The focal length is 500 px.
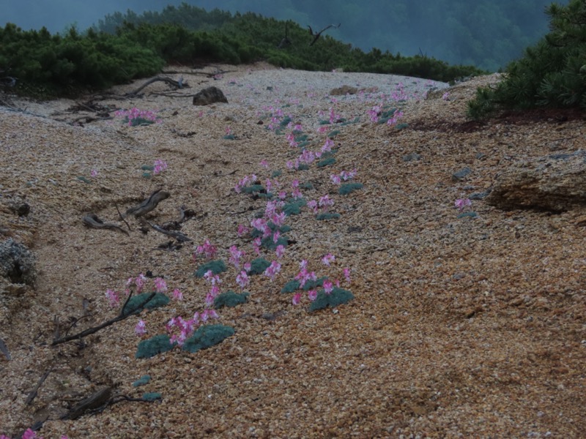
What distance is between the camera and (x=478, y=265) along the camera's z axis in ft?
15.8

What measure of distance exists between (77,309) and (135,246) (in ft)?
5.09

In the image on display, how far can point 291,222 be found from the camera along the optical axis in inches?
278

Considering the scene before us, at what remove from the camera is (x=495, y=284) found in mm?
4477

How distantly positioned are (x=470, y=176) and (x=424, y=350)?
368 centimetres

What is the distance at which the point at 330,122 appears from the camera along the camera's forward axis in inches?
462

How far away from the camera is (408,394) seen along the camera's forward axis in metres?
3.47

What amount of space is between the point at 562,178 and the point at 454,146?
109 inches

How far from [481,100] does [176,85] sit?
44.6 feet

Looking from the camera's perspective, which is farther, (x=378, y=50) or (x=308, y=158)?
(x=378, y=50)

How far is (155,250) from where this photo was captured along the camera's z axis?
6.73 metres

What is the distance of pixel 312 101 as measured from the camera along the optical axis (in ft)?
51.2

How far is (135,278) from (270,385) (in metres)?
2.76

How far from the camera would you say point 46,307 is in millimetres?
5332

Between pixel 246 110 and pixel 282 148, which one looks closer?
pixel 282 148

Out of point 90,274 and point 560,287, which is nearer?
point 560,287

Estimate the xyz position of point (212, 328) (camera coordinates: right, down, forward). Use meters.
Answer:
(-0.76, 1.03, 4.71)

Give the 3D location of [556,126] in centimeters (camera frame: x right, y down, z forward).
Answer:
(389, -138, 737)

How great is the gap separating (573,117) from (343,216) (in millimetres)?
3761

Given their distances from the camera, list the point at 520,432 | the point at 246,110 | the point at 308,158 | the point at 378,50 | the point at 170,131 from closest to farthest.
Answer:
1. the point at 520,432
2. the point at 308,158
3. the point at 170,131
4. the point at 246,110
5. the point at 378,50

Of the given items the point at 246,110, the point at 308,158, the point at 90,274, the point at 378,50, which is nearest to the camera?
the point at 90,274

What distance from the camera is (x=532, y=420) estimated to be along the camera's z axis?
9.95ft

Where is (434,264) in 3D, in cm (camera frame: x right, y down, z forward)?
(146, 46, 512)
